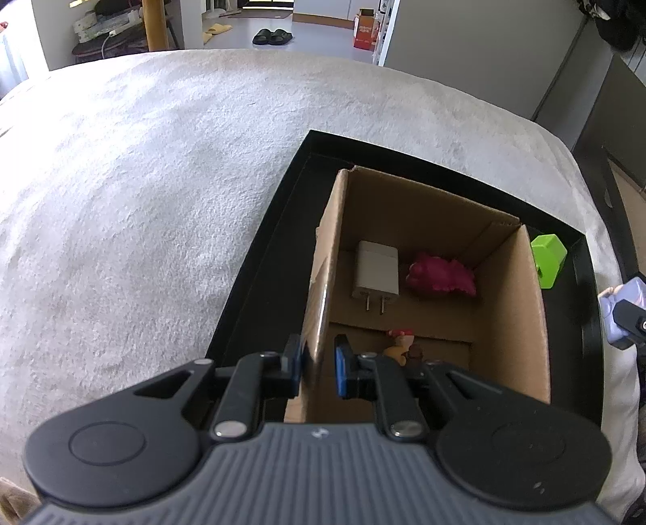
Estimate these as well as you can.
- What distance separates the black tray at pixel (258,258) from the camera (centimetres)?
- 24.3 cm
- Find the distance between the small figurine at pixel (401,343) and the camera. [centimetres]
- 20.3 cm
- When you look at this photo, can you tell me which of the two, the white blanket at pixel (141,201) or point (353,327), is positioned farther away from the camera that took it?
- The white blanket at pixel (141,201)
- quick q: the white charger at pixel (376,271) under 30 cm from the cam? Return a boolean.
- True
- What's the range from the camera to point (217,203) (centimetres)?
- 28.2 cm
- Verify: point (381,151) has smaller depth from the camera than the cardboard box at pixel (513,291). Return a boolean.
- False
